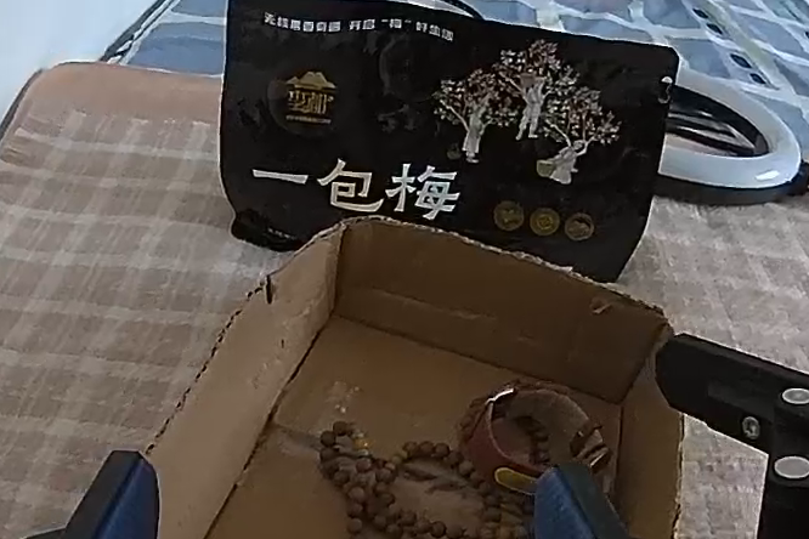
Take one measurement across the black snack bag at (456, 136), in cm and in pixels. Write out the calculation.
True size ≈ 23.3 cm
Edges: (223, 113), (659, 156)
Size in pixels = sqrt((659 - 223)^2 + (156 - 113)^2) = 438 px
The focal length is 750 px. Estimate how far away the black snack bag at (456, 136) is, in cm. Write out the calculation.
Distance from the camera = focal length * true size / size in pixels = 750 * 23.3 / 438 = 39.9 cm
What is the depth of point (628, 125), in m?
0.367
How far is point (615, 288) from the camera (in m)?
0.425
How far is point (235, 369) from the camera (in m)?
0.291
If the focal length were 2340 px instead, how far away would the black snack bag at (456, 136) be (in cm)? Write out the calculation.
Distance from the camera = focal length * true size / size in pixels = 2340 * 23.3 / 438 = 124.5 cm
